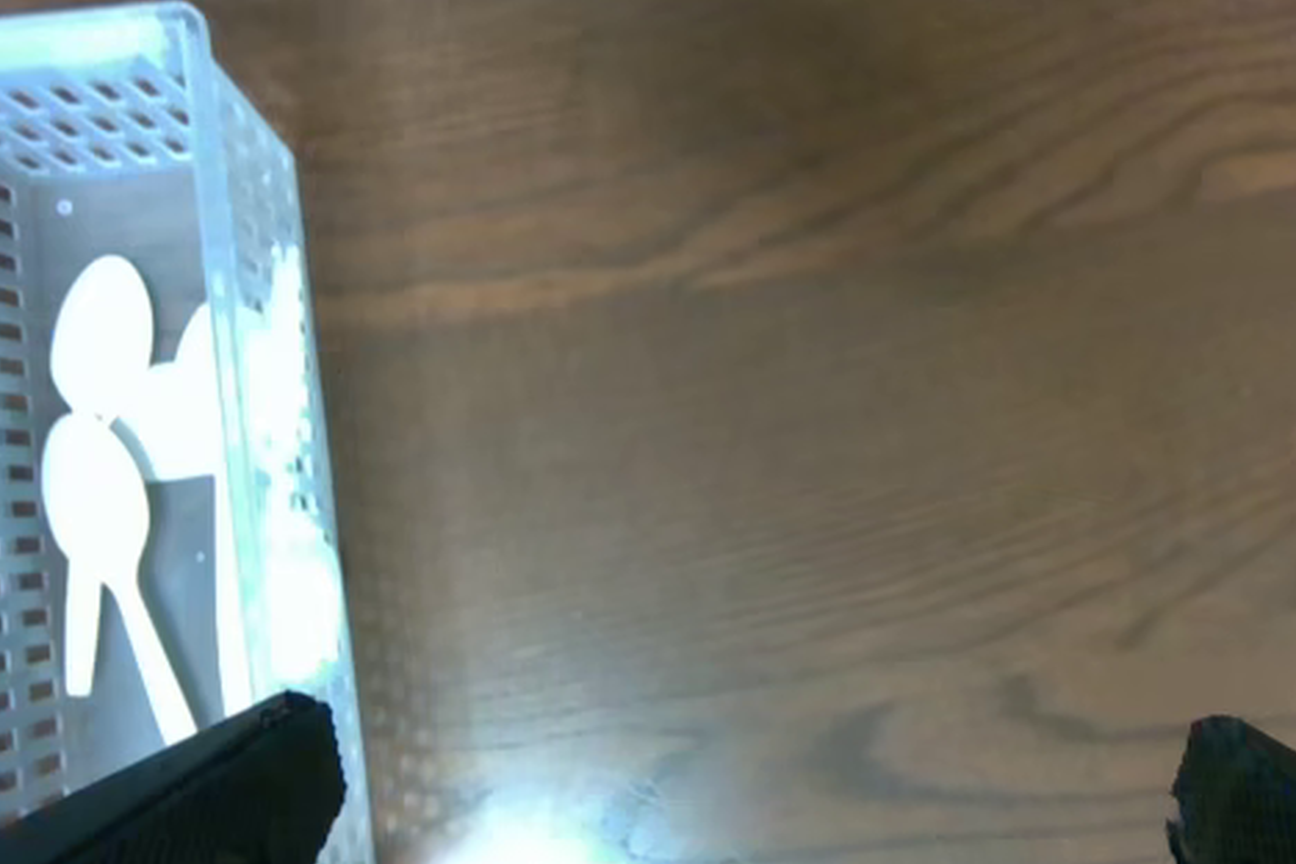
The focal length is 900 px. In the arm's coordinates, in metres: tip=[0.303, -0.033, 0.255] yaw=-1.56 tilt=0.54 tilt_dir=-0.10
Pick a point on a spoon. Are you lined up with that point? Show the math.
Spoon: at (98, 505)
Spot straight below the gripper: (708, 606)
Error right in the image: about -0.233 m
Error up in the image: about 0.037 m
Image right, in the arm's axes = (cos(yaw), sin(yaw)) = (cos(-1.56), sin(-1.56)) = (0.011, -1.000)
Image up, in the arm's axes = (-sin(yaw), cos(yaw)) = (1.000, 0.011)
Move = error right * image right + error up * image up = -0.233 * (0.011, -1.000) + 0.037 * (1.000, 0.011) = (0.034, 0.233) m
New position = tip + move = (0.303, -0.033) + (0.034, 0.233) = (0.337, 0.200) m
Distance to move = sqrt(0.034^2 + 0.233^2) = 0.235 m
Lined up (within 0.02 m)? 0.235 >= 0.02, so no
